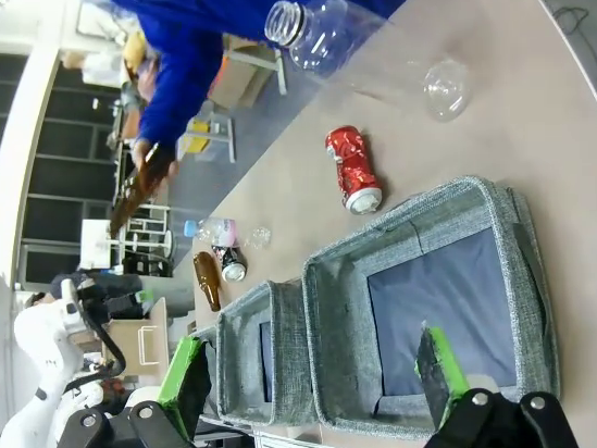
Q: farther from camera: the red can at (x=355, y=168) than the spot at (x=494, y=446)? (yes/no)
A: yes
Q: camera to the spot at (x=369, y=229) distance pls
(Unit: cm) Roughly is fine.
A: roughly 42 cm
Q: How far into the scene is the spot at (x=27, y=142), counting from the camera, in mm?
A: roughly 4823 mm
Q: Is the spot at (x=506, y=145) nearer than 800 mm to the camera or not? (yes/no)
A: yes
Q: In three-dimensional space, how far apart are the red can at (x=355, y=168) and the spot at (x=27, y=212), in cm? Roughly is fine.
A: roughly 602 cm
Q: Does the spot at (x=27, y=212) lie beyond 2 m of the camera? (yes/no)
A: yes
